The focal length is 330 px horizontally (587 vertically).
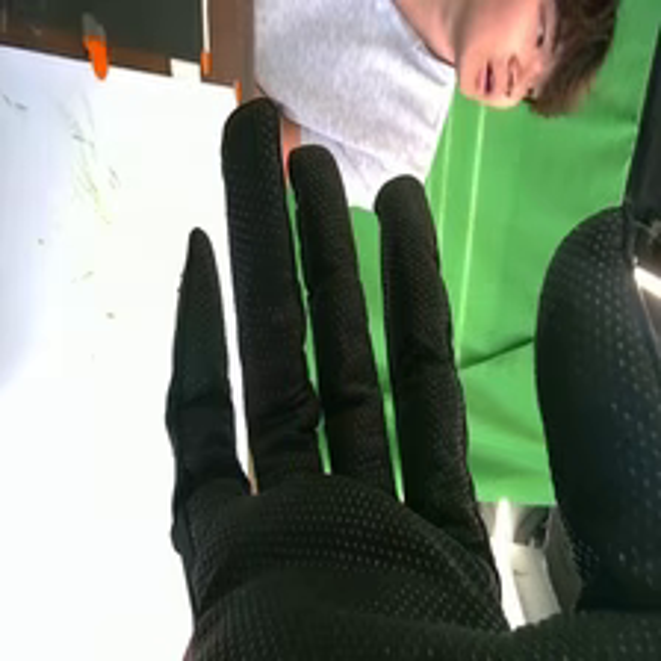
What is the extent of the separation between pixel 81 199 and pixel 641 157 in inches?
112.87

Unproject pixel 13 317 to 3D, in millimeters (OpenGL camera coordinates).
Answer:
(-149, 3, -153)

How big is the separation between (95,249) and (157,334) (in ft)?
0.210

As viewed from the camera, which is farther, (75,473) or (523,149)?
(523,149)

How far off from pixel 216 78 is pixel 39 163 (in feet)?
0.605

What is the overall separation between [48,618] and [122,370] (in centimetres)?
8.4

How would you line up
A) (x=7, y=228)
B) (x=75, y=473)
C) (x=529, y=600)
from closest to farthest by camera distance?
(x=7, y=228), (x=75, y=473), (x=529, y=600)

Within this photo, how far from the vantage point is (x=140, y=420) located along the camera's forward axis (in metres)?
0.236

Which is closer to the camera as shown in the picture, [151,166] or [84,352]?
[84,352]

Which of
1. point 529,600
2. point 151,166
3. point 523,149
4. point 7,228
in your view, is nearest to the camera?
point 7,228

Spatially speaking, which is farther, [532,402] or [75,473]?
[532,402]

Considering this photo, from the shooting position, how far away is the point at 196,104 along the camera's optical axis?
0.288 metres

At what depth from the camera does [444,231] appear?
126.6 cm

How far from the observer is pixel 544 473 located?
1.392 m

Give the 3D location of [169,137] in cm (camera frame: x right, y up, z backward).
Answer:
(-12.6, 8.3, -25.5)

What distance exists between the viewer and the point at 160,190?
9.77 inches

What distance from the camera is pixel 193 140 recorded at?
0.935ft

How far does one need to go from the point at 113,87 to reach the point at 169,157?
0.182 feet

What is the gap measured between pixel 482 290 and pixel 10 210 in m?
1.353

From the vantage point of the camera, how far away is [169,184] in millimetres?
257

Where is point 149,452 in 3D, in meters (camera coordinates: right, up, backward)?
(-0.138, -0.052, -0.247)

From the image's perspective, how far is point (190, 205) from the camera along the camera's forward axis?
0.936 feet

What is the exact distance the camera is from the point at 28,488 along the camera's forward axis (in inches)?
6.44
